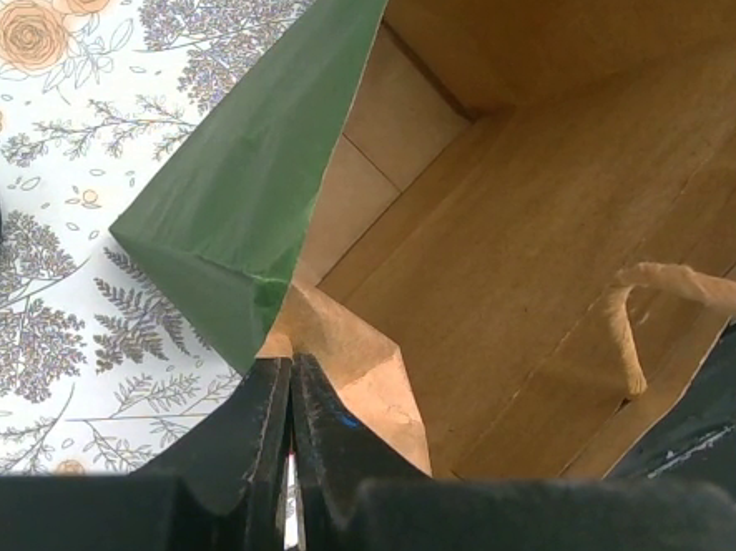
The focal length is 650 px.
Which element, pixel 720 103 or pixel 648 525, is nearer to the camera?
pixel 648 525

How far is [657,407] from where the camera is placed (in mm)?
174

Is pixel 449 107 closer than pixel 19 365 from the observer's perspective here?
No

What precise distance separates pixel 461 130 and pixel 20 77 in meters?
0.255

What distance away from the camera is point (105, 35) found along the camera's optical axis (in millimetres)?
349

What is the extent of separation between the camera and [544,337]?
8.69 inches

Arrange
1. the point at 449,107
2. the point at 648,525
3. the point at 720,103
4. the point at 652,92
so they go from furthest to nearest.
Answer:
the point at 449,107 → the point at 652,92 → the point at 720,103 → the point at 648,525

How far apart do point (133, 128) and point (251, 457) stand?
31.6 centimetres

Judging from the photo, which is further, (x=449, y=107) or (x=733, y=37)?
(x=449, y=107)

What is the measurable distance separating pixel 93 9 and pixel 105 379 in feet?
0.680

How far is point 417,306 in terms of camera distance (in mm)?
297

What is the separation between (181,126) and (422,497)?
1.186 ft

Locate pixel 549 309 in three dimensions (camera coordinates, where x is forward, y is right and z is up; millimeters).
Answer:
(229, 61, -12)

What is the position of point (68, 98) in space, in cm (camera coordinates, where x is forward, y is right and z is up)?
(34.4, -16.5, 9.8)

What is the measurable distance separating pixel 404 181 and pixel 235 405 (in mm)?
312

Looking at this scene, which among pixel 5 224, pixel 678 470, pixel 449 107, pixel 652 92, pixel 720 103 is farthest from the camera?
pixel 678 470

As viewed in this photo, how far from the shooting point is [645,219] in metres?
0.227

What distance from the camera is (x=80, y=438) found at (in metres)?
0.354

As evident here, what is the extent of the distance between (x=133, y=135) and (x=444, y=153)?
0.182 metres

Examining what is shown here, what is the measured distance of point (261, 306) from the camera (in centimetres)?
13.0

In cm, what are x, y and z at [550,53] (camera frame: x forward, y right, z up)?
(31.7, 8.5, 10.4)

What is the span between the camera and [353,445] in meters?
0.088

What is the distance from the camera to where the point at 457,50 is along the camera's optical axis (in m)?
0.366
